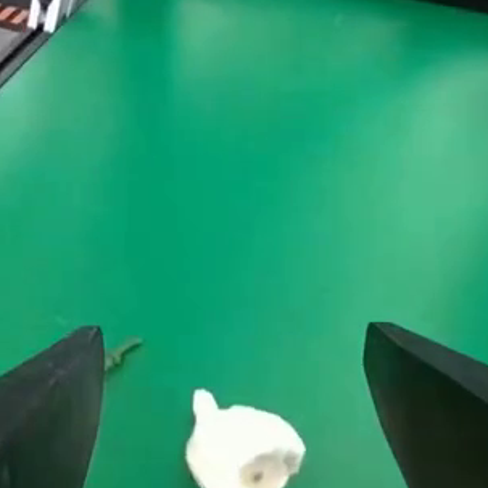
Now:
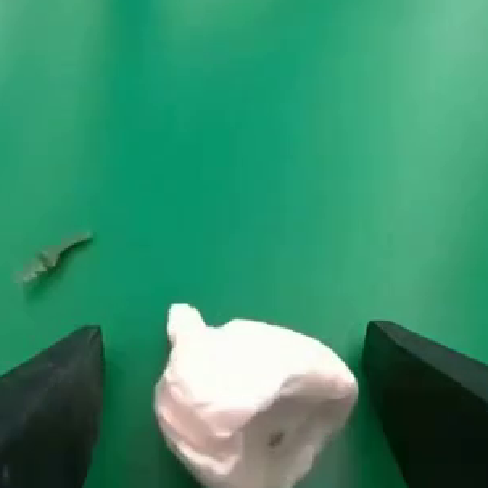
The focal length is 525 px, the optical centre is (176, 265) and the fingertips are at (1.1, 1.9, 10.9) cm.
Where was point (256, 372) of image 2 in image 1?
[246, 437]
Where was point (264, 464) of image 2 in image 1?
out of view
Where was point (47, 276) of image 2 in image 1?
[112, 369]
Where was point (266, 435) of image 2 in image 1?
[252, 474]
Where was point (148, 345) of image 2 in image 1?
[181, 419]
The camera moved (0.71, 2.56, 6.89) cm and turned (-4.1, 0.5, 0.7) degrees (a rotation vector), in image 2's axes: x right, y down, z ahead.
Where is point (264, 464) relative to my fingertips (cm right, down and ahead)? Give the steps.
Match in image 1: out of view, so can't triangulate
Depth ≈ 9.7 cm
Right of the camera = (x - centre x) · depth / focal length = (264 - 176) · 9.7 / 525 = 1.6 cm
Down from the camera = (y - centre y) · depth / focal length = (464 - 265) · 9.7 / 525 = 3.7 cm
From the fingertips = (right, down, depth) - fingertips = (1.6, 3.7, 9.7) - (1.1, 1.9, 10.9) = (0.5, 1.8, -1.2) cm
Between the fingers? maybe
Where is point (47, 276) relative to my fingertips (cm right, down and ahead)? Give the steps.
Match in image 1: (112, 369)
Lens distortion: small
With the camera's turn undone = (112, 369) rotated by (4.1, -0.5, -0.7) degrees = (109, 331)
Parallax in x = 109 - 47 = 62 px
Pixels from centre = 109 - 176 = -67 px
Depth = (focal length · move right - pixels from centre · move ahead) / parallax = (525 · 0.71 - (-67) · 6.89) / 62 = (372.75 - (-461.63)) / 62 = 834.38 / 62 = 13.5 cm
Right of the camera = (x - centre x) · depth / focal length = (47 - 176) · 13.5 / 525 = -3.3 cm
Down from the camera = (y - centre y) · depth / focal length = (276 - 265) · 13.5 / 525 = 0.3 cm
From the fingertips = (right, down, depth) - fingertips = (-3.3, 0.3, 13.5) - (1.1, 1.9, 10.9) = (-4.4, -1.6, 2.6) cm
Between the fingers? no
